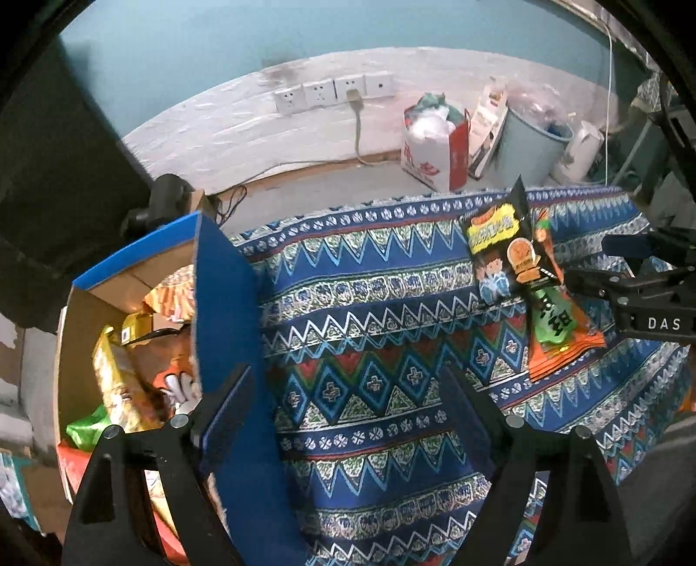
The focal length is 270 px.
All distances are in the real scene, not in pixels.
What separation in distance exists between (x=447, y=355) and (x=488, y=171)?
83.1 centimetres

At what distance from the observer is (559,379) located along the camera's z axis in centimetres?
20.2

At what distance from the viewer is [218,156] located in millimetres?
701

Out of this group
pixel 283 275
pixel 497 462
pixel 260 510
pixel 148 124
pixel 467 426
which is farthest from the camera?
pixel 148 124

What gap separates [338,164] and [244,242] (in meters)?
0.663

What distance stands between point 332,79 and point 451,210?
576mm

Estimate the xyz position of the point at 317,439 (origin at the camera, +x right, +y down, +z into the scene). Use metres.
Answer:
(-0.023, 0.117, 0.193)

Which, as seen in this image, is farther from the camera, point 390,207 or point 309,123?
point 309,123

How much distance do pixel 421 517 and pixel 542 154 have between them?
35.15 inches

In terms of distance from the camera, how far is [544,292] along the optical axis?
0.185 metres

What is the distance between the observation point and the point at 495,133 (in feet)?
1.990

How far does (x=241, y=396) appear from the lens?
0.299 feet

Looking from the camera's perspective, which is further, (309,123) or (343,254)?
(309,123)

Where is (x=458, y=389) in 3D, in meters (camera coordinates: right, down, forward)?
(0.040, 0.035, 0.086)

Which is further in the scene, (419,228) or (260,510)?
(419,228)

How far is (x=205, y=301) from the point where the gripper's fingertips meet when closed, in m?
0.099

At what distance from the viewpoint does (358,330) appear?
229 millimetres

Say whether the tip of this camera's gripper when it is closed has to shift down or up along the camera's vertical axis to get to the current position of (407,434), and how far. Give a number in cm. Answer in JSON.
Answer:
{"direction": "down", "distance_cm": 8.1}

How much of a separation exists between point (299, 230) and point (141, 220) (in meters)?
0.665

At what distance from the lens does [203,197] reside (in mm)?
765

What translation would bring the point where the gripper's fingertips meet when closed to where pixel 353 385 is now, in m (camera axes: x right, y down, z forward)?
(0.006, 0.039, 0.077)

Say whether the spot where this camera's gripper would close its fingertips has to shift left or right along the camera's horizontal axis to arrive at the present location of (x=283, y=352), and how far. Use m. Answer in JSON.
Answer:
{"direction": "left", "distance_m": 0.056}

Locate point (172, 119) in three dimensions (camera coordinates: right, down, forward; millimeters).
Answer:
(-502, -500, 524)

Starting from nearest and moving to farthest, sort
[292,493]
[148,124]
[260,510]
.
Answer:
[260,510] < [292,493] < [148,124]

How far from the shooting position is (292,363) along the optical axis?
0.226 m

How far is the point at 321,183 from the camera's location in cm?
82.0

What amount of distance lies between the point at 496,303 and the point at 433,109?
0.613 m
